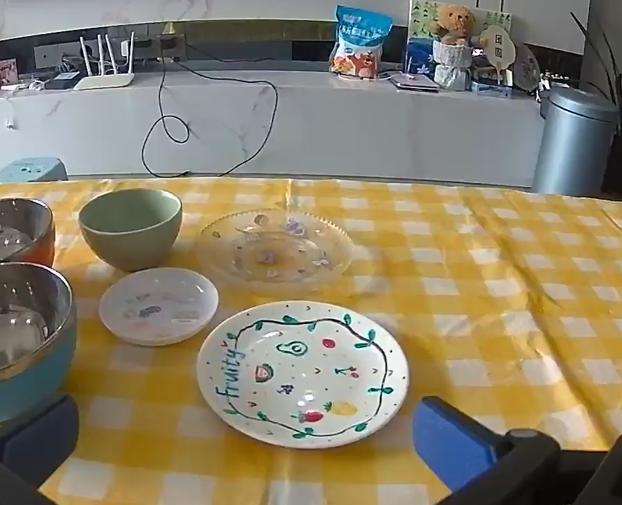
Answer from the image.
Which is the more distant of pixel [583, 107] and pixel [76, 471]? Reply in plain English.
Out of pixel [583, 107] and pixel [76, 471], the one further from the camera is pixel [583, 107].
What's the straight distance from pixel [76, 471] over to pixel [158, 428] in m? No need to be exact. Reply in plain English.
The segment joining pixel [76, 471] and pixel [158, 428] has a length of 0.06 m.
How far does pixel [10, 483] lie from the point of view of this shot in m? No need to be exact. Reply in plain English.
The picture puts pixel [10, 483] at a depth of 0.06 m.
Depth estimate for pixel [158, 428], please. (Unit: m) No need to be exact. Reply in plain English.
From the lens, pixel [158, 428] is about 0.30 m away.
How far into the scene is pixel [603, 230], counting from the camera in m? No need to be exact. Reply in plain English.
The distance from the camera to pixel [603, 230] comes out to 0.58 m.
